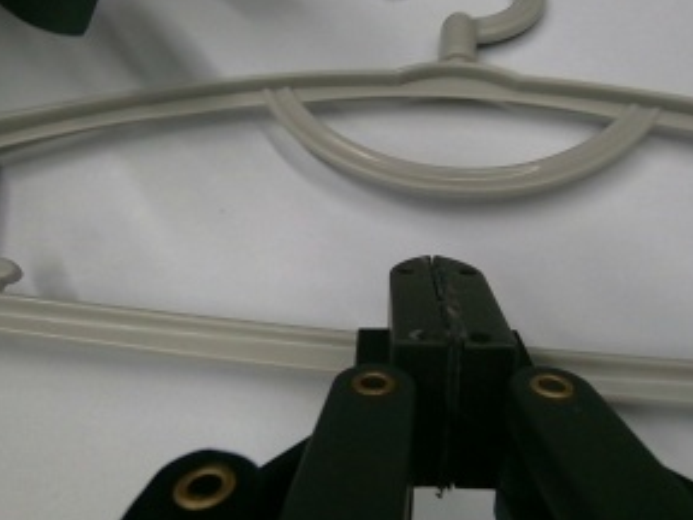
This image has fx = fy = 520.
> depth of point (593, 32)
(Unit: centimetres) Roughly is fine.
20cm
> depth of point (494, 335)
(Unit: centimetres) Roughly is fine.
8cm
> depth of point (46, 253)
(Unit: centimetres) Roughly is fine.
17cm
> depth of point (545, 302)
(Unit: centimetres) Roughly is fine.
14cm
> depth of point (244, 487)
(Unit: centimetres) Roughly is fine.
6cm
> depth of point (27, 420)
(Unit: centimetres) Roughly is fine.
14cm
